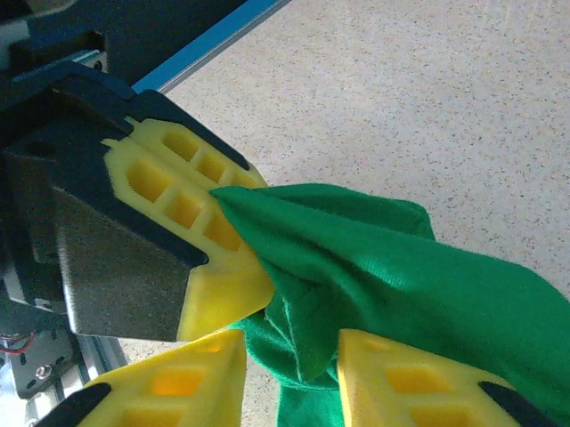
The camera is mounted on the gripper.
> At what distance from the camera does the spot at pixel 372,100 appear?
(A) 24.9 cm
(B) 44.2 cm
(B) 44.2 cm
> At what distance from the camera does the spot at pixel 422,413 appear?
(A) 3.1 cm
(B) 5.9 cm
(B) 5.9 cm
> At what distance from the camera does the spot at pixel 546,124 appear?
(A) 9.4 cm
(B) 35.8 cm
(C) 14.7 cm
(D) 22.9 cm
(B) 35.8 cm
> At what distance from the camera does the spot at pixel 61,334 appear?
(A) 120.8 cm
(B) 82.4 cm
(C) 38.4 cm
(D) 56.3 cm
(C) 38.4 cm
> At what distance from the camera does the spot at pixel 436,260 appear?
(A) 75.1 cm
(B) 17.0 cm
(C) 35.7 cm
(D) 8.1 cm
(D) 8.1 cm
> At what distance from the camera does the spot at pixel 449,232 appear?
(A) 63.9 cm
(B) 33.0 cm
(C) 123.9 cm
(B) 33.0 cm
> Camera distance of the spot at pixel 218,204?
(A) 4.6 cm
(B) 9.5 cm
(B) 9.5 cm
